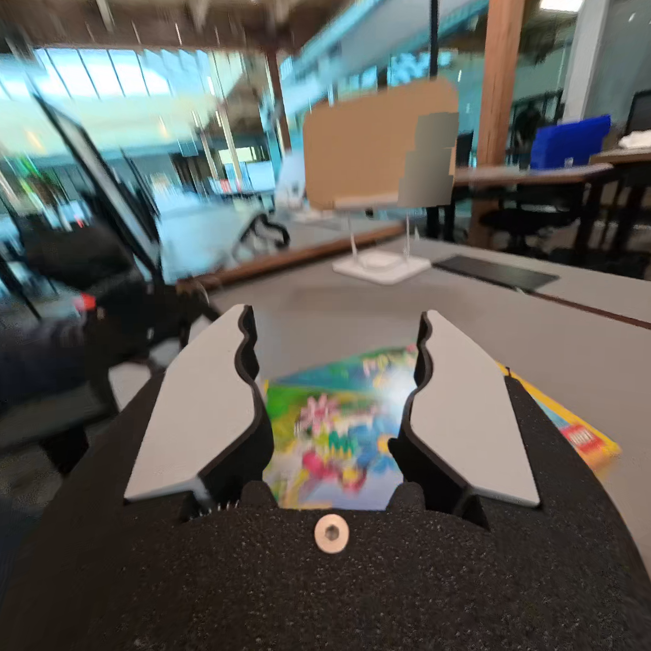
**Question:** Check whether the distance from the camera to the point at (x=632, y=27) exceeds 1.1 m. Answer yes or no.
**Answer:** yes

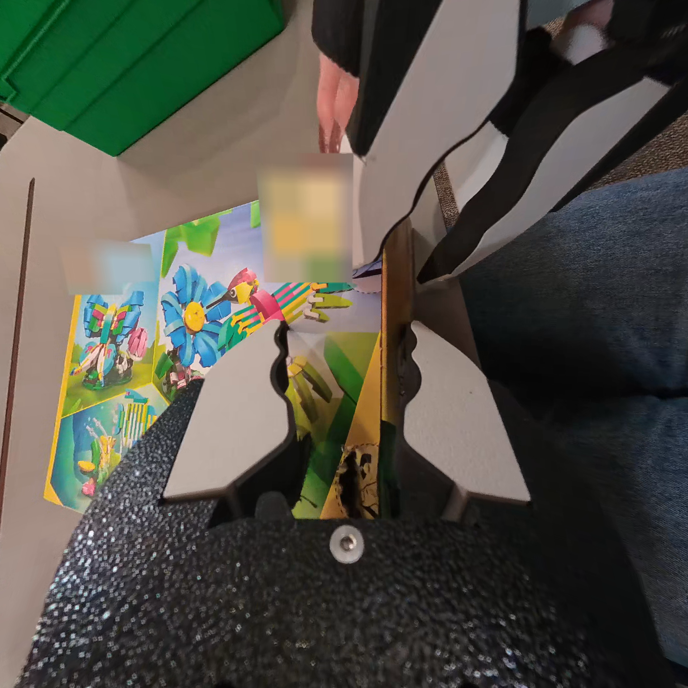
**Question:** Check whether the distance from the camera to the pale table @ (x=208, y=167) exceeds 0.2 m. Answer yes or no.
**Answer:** yes

